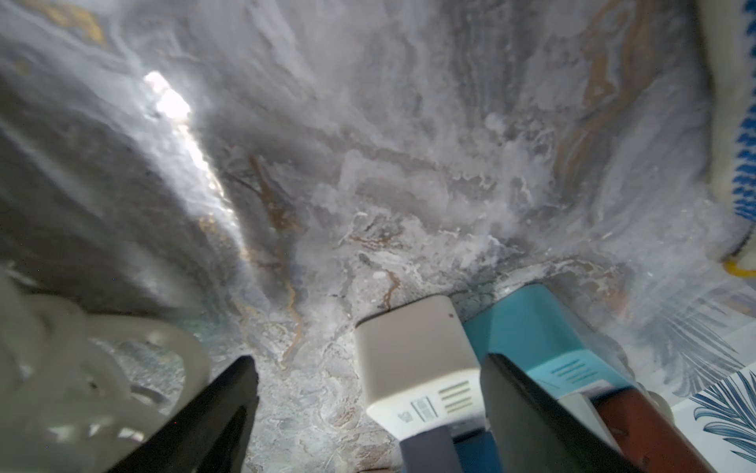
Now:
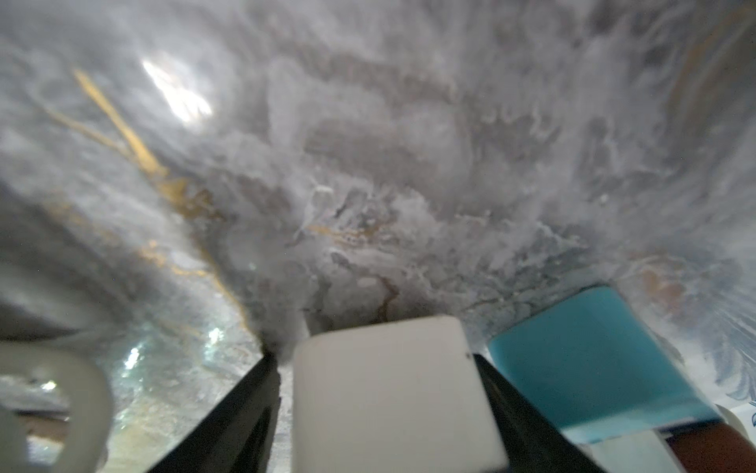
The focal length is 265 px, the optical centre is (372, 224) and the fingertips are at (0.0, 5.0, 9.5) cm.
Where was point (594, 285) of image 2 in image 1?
[533, 281]
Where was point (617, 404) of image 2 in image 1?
[540, 361]
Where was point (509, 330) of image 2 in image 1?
[476, 316]
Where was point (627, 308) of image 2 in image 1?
[554, 296]
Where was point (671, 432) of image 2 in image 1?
[597, 398]
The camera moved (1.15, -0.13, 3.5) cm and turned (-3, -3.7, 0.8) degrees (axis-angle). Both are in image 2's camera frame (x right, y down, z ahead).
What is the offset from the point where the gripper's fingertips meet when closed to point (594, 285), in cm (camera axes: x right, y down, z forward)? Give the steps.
Match in image 1: (533, 281)
Lens distortion: small
With the camera's turn undone = (533, 281) rotated by (3, 3.7, -0.8) degrees = (556, 266)
Parallax in x = 556 - 594 = -38 px
Pixels from centre = 556 - 372 = 184 px
Depth = (focal length · move right - pixels from centre · move ahead) / parallax = (265 · 1.15 - 184 · 3.5) / (-38) = (304.75 - 644) / (-38) = -339.25 / (-38) = 8.9 cm
Right of the camera ≈ 7.5 cm
Down from the camera ≈ 1.9 cm
Offset = (right, down, depth) - fingertips = (7.5, 1.9, 8.9) - (0.0, 5.0, 9.5) = (7.5, -3.1, -0.6) cm
Between the fingers? no
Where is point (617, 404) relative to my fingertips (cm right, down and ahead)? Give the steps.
Match in image 1: (540, 361)
Lens distortion: small
With the camera's turn undone = (540, 361) rotated by (3, 3.7, -0.8) degrees = (562, 347)
Parallax in y = 347 - 404 = -57 px
Pixels from centre = 347 - 224 = 123 px
Depth = (focal length · move down - pixels from centre · move ahead) / parallax = (265 · (-0.13) - 123 · 3.5) / (-57) = (-34.45 - 430.5) / (-57) = -464.95 / (-57) = 8.2 cm
Right of the camera ≈ 7.7 cm
Down from the camera ≈ 5.2 cm
Offset = (right, down, depth) - fingertips = (7.7, 5.2, 8.2) - (0.0, 5.0, 9.5) = (7.7, 0.2, -1.3) cm
Between the fingers? no
